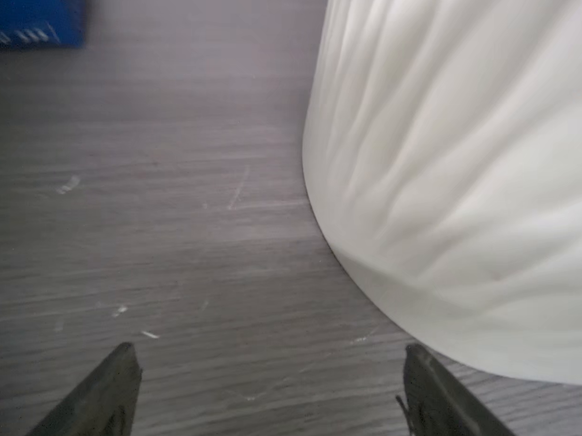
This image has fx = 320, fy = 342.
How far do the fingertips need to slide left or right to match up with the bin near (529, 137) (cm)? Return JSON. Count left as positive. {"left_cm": -5.3}
